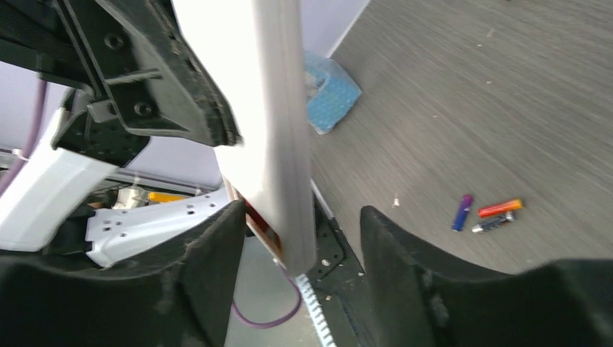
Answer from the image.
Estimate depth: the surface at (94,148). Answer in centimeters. 25.7 centimeters
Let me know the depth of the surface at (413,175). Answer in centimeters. 42.4 centimeters
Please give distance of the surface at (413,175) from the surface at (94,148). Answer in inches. 14.3 inches
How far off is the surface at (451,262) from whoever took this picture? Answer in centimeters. 8.0 centimeters
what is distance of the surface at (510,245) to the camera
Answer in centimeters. 32.5 centimeters
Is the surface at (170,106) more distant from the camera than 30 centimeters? No
